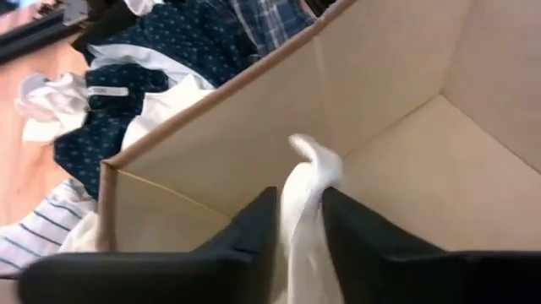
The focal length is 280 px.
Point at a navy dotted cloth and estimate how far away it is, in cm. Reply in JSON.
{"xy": [89, 144], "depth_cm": 32.8}
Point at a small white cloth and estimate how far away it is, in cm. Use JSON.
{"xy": [51, 102], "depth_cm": 38.0}
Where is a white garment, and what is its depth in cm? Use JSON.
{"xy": [316, 174], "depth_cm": 10.8}
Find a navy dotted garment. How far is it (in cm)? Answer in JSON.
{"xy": [192, 30], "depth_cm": 37.1}
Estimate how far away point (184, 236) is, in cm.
19.1
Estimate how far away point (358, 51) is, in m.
0.18
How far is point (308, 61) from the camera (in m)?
0.17
